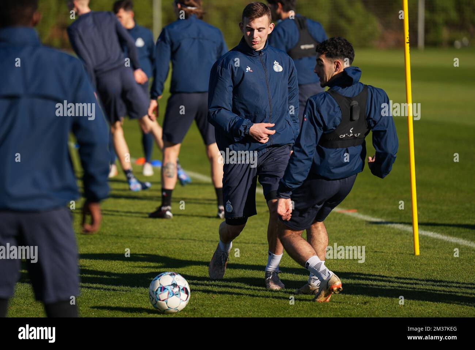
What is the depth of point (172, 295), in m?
9.898
